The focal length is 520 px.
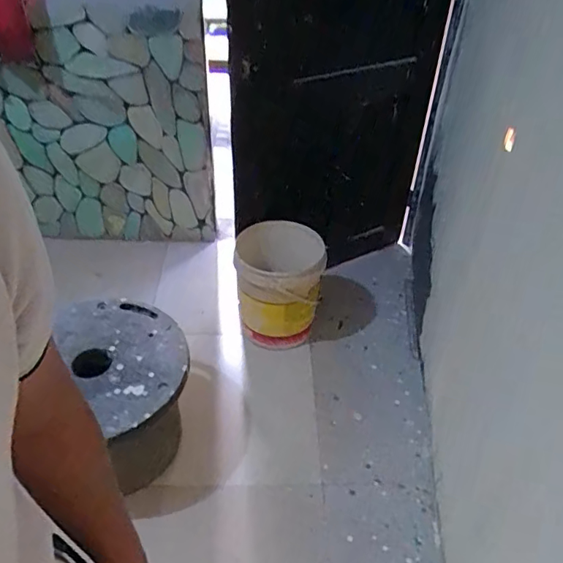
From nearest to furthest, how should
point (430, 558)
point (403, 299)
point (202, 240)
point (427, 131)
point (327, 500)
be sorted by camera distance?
point (430, 558) < point (327, 500) < point (427, 131) < point (403, 299) < point (202, 240)

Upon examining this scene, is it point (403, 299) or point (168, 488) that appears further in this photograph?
point (403, 299)

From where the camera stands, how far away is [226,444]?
5.248 feet

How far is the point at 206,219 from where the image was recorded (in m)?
2.247

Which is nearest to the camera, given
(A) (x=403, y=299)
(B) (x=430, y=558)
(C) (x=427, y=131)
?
(B) (x=430, y=558)

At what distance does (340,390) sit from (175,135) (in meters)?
1.116

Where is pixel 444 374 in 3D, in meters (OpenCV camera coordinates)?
(0.590, 0.338, 1.901)

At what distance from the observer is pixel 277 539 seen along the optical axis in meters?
1.393

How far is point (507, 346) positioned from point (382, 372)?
0.427 metres

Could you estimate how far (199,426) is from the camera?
1589 mm

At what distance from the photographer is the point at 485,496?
1741mm

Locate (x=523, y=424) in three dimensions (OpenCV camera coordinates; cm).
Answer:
(79.5, 47.0, 172.5)

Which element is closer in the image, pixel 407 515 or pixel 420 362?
pixel 407 515

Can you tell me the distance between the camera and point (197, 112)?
1924 millimetres

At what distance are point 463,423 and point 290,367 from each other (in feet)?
2.112

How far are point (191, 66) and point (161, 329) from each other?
91.4cm

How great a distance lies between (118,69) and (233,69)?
1.703 feet

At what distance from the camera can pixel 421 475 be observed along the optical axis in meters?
1.531

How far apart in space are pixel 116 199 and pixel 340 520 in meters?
1.517

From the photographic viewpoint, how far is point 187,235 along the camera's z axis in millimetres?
2262

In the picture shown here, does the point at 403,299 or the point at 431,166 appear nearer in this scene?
the point at 431,166

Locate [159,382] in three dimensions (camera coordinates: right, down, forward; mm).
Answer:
(-311, 257, 1339)

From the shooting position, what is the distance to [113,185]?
2157 millimetres
